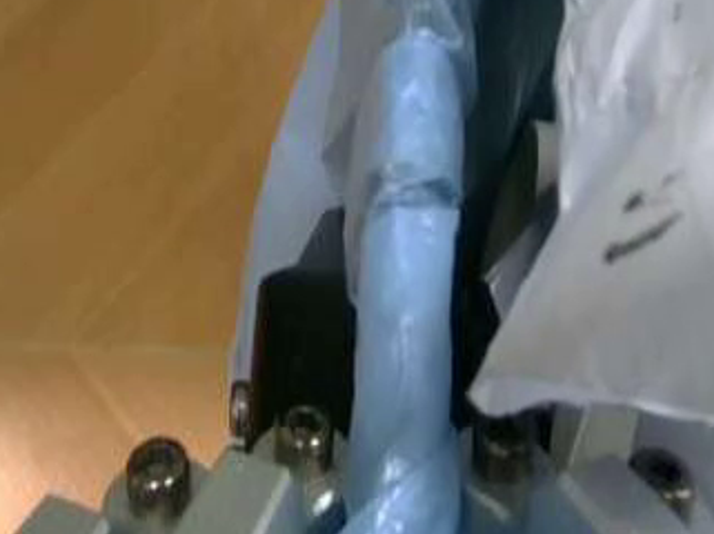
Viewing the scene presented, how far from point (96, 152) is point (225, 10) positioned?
0.720 feet

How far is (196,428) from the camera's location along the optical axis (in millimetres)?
808

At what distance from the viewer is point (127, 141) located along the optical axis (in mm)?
850

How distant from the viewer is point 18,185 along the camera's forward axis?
803 millimetres

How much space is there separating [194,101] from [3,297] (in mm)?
284

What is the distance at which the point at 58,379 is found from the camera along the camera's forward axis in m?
0.776

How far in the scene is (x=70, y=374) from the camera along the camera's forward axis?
0.780 m

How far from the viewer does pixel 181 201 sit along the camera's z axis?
0.856 metres

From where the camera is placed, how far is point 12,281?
0.781 m

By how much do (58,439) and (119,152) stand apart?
260mm

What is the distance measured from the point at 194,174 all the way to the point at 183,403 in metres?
0.208

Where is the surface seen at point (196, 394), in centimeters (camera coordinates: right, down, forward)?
(-18.4, 10.9, 81.7)

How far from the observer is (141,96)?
0.866 m

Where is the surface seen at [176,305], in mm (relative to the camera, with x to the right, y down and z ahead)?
(-210, 34, 829)

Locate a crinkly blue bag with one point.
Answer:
(405, 274)
